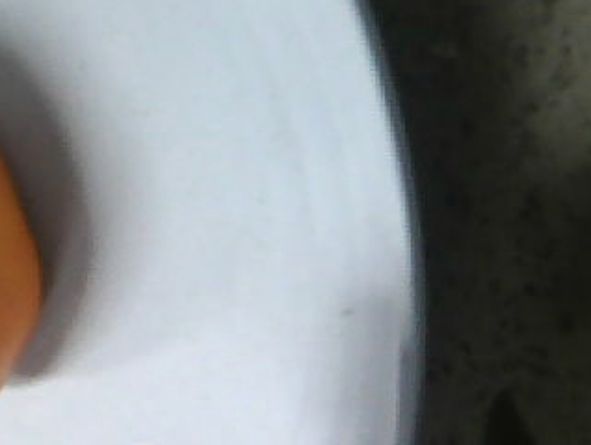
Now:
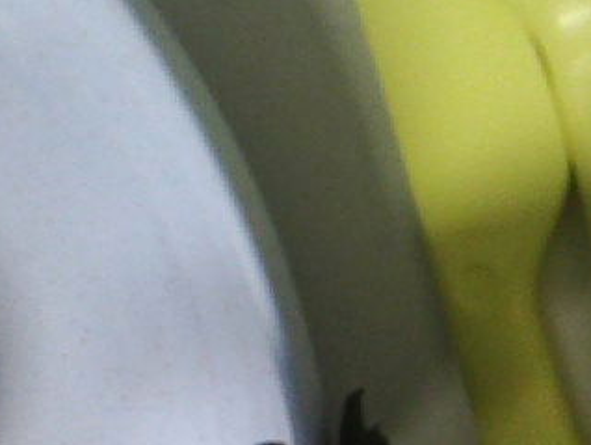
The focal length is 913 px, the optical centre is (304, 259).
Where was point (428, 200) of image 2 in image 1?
out of view
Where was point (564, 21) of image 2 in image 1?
out of view
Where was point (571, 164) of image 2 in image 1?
out of view
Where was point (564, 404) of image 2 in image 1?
out of view
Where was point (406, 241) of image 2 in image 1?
out of view
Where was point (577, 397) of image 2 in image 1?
out of view
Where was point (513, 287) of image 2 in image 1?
out of view
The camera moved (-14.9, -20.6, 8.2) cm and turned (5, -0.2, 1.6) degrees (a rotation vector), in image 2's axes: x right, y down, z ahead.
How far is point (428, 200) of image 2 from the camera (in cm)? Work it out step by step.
Match in image 1: out of view, so can't triangulate
Depth ≈ 12.1 cm
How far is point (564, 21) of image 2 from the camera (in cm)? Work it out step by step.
Match in image 1: out of view, so can't triangulate
Depth ≈ 10.6 cm
